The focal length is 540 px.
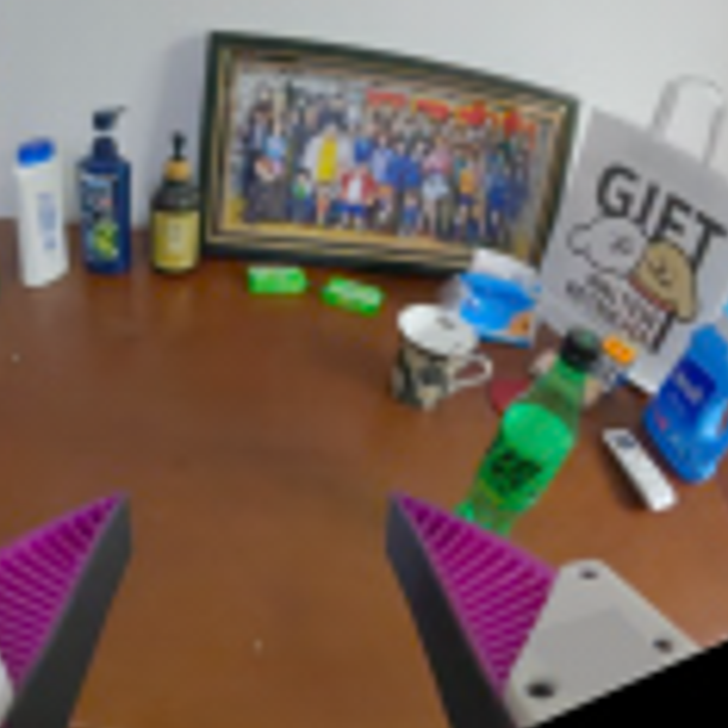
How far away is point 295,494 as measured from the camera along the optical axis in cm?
51.8

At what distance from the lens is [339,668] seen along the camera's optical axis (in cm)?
38.7

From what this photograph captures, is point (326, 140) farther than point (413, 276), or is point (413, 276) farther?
point (413, 276)

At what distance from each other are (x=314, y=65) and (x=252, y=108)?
0.117m

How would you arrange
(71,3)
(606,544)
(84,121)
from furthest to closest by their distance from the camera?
(84,121) > (71,3) > (606,544)

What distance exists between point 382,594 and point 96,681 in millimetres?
249

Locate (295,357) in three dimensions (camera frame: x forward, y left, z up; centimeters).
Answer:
(68.3, 8.5, 0.7)

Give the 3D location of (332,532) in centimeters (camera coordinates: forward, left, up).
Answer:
(49.5, 2.4, -15.8)

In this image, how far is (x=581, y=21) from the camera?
77.9 centimetres

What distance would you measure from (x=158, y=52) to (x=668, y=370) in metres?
0.923

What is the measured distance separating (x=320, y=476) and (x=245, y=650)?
204 mm

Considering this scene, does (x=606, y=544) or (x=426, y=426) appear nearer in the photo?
(x=606, y=544)

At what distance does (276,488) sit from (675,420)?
0.533 meters

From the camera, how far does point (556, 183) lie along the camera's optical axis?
0.872 meters

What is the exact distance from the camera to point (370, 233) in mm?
868

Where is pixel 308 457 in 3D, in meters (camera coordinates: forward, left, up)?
(0.560, 0.056, -0.097)

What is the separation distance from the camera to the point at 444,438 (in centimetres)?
62.4

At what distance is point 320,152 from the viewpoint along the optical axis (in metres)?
0.790

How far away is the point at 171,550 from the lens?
43.5 centimetres

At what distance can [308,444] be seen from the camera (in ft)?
1.882

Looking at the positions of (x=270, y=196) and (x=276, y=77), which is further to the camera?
(x=270, y=196)

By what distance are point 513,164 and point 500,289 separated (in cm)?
24.6

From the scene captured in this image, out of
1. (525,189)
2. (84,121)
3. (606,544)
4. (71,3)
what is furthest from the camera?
(525,189)
